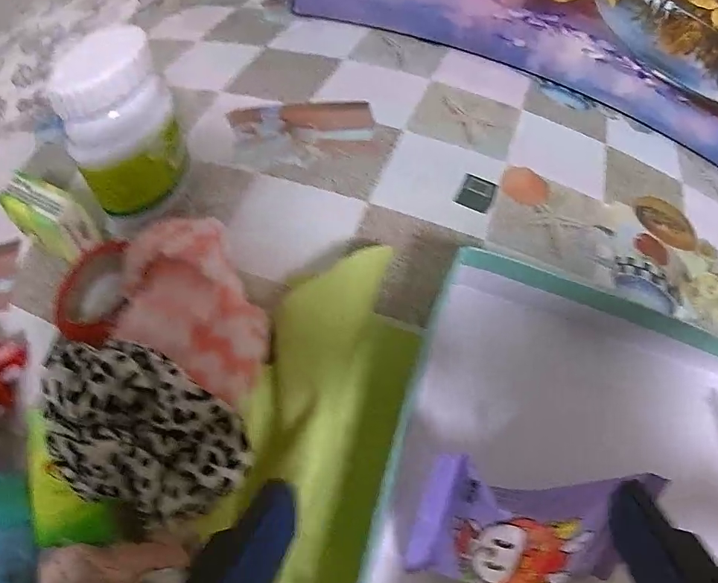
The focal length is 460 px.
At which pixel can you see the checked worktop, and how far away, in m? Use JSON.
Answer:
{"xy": [316, 67], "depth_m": 0.302}

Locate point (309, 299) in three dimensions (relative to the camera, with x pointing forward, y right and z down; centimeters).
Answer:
(19.2, -2.1, 0.3)

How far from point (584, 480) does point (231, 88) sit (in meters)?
0.32

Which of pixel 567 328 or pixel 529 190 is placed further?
pixel 529 190

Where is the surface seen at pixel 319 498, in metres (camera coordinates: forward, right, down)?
(0.164, -0.018, 0.079)

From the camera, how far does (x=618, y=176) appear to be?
26.6 cm

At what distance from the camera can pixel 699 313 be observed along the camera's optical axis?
22.0 cm

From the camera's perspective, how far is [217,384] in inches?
6.46

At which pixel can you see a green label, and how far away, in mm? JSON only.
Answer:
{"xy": [135, 172], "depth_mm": 198}

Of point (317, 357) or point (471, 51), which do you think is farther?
point (471, 51)

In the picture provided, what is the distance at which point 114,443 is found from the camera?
4.86 inches

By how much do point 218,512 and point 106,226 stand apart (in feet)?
0.55

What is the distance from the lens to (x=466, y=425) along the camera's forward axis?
0.614 ft

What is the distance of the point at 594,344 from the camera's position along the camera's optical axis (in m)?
0.21

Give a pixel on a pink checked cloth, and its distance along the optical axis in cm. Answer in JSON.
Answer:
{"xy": [200, 306], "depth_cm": 16.5}

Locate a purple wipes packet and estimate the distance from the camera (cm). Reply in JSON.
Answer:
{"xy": [512, 535], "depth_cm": 12.8}

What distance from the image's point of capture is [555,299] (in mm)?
204

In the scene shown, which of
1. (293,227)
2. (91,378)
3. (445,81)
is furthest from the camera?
(445,81)

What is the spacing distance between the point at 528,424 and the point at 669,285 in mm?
135

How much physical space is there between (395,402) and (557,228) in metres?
0.14

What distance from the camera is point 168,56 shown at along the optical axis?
315 mm

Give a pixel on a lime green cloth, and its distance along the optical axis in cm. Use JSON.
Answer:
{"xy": [316, 387], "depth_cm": 16.9}
